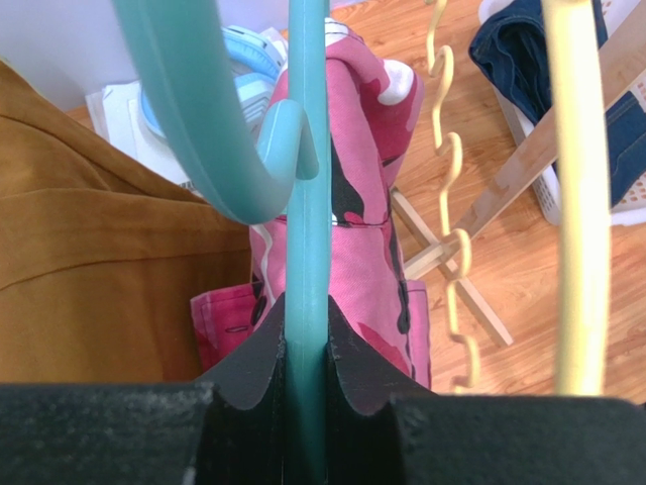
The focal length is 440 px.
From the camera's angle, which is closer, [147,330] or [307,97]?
[307,97]

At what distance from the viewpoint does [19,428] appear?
3.1cm

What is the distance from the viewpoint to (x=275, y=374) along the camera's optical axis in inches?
3.32

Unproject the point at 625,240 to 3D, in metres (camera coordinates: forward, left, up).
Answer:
(0.594, -0.407, 0.002)

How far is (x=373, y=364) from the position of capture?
0.089 m

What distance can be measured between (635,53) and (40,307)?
0.290 meters

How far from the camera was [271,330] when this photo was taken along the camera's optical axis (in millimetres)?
108

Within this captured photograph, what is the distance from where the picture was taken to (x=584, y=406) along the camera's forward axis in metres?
0.034

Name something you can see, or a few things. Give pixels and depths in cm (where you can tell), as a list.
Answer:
- mustard-brown trousers [76, 263]: 18.6 cm
- pink floral trousers [368, 131]
- teal plastic hanger [308, 202]

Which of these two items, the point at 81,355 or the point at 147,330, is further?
the point at 147,330

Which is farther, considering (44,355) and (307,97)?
(44,355)

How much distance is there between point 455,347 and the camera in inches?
21.88

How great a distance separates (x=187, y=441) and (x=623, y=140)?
0.710 meters

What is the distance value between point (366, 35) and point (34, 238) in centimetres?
66.2

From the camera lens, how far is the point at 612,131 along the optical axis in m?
0.591

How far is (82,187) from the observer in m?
0.205

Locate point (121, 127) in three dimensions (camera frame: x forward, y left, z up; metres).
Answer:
(0.658, 0.309, 0.176)

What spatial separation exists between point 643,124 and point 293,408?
70.3 cm
